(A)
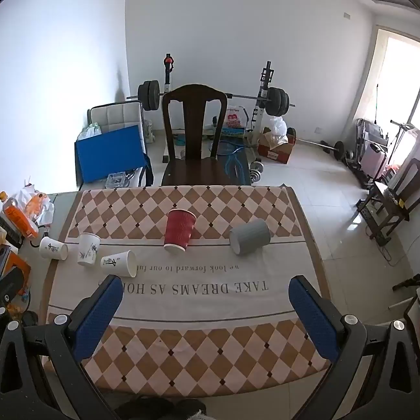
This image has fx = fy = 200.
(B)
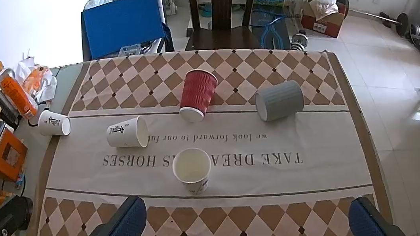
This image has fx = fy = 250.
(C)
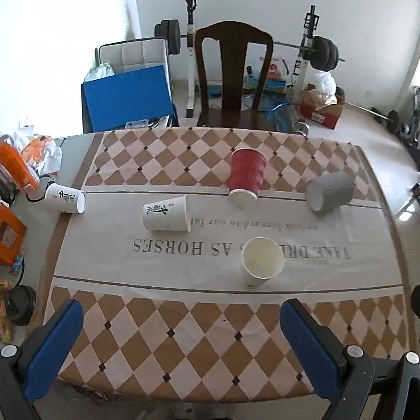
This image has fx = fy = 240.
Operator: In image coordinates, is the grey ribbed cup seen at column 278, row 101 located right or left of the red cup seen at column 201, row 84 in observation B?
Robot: Right.
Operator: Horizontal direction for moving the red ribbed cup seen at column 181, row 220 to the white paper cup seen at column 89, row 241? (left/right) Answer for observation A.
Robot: Left.
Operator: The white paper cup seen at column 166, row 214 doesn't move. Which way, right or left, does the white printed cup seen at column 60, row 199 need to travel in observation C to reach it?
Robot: Right.
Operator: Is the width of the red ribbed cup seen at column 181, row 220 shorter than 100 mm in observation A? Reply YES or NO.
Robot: YES.
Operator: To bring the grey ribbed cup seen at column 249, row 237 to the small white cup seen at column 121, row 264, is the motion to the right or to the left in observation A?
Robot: Left.
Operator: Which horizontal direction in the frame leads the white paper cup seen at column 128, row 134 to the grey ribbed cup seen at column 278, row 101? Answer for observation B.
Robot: Right.
